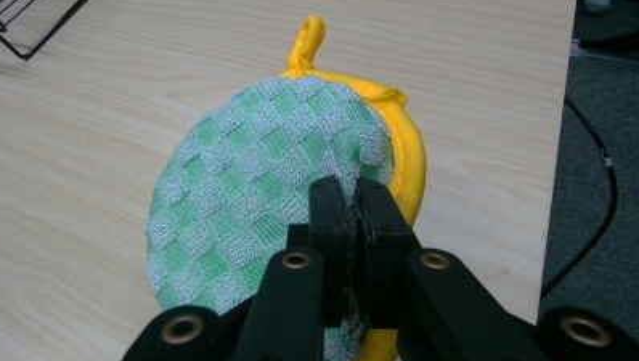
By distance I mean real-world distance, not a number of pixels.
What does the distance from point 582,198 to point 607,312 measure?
271 mm

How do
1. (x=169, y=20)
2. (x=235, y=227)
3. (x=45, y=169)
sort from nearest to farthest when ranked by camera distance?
(x=235, y=227) < (x=45, y=169) < (x=169, y=20)

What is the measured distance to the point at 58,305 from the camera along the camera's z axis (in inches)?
8.58

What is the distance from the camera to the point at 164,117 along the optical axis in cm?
28.6

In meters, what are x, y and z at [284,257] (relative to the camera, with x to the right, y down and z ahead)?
(-0.007, 0.016, 0.073)

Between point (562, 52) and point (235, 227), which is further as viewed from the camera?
point (562, 52)

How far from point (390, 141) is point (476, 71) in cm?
19.1

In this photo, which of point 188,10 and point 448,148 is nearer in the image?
point 448,148

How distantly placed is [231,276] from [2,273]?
225 mm

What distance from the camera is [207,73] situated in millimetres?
307

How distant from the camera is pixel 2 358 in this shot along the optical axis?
20.5cm

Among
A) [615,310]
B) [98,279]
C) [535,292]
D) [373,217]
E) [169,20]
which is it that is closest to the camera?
[373,217]

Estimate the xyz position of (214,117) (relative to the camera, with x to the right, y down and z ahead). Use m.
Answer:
(-0.045, -0.027, 0.149)

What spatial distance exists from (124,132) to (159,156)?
0.04 metres

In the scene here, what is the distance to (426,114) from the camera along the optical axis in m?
0.27

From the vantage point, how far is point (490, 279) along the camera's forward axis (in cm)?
20.4

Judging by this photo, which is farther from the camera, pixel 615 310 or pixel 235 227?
pixel 615 310

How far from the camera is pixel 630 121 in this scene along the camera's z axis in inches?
37.87

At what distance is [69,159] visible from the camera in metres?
0.27

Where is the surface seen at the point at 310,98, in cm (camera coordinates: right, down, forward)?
(-0.3, -3.1, 13.1)

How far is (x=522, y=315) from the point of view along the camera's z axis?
0.637 feet

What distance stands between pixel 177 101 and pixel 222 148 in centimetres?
18.4

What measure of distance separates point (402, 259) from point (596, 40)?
1353 millimetres
